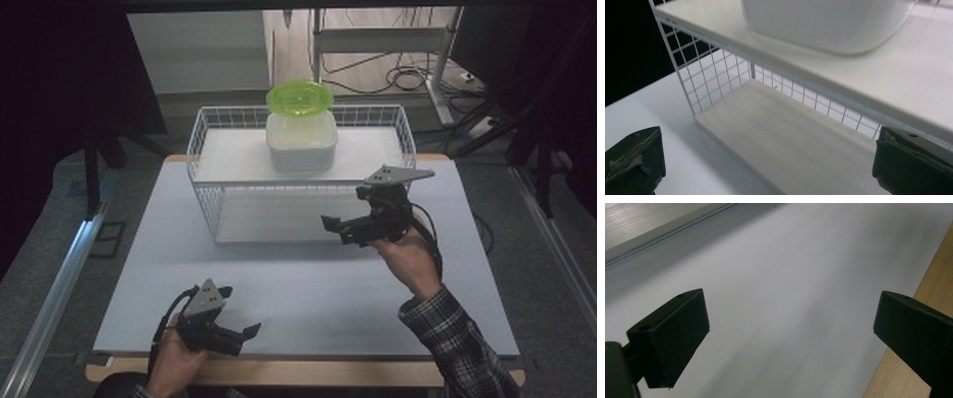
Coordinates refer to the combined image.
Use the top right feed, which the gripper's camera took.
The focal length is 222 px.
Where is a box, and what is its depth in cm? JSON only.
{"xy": [829, 23], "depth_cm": 13.6}
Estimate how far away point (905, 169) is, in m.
0.075
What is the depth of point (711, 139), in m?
0.379
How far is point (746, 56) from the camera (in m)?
0.185
